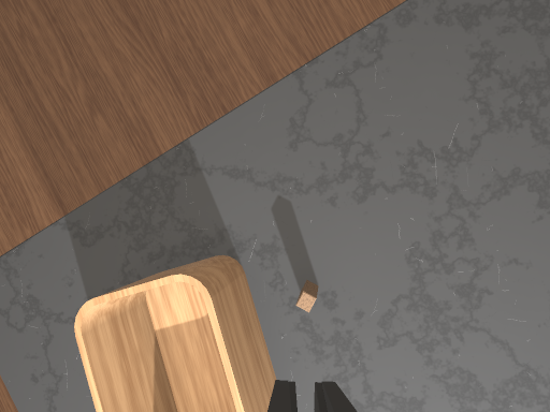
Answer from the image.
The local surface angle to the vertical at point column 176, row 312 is 90°.
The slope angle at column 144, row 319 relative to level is 90°.
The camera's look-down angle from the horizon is 82°.
